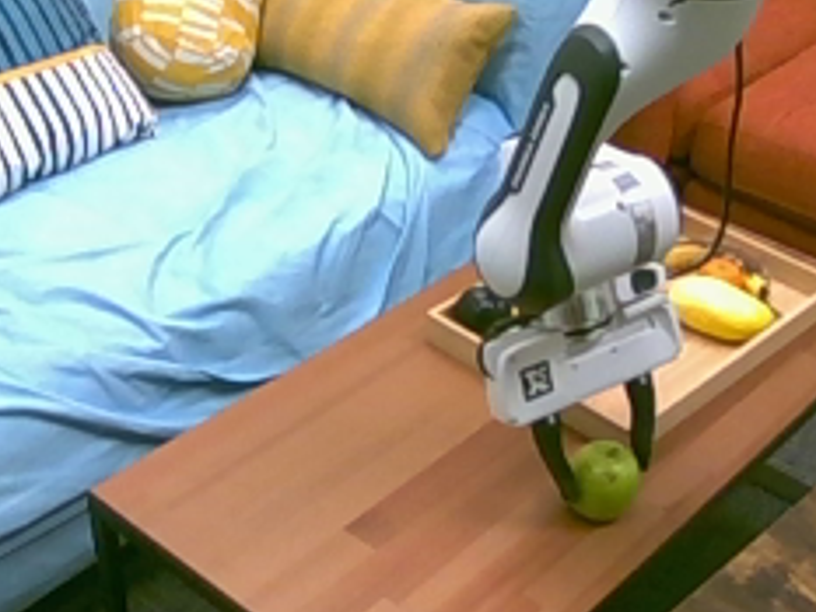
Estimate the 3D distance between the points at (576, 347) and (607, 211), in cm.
18.7
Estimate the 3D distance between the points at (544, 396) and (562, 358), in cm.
3.9
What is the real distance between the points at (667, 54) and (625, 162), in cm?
18.5
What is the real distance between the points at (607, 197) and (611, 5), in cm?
18.1
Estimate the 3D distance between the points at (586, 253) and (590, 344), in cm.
18.6
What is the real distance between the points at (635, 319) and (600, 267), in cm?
18.7
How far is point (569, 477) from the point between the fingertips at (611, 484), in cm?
5.8
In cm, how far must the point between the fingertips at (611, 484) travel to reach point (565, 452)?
7.2
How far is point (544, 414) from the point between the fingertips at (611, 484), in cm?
12.0
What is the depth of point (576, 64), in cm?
100.1
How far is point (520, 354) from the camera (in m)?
1.237
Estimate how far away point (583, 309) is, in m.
1.230
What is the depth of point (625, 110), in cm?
100.4
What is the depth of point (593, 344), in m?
1.272
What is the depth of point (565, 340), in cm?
125.5
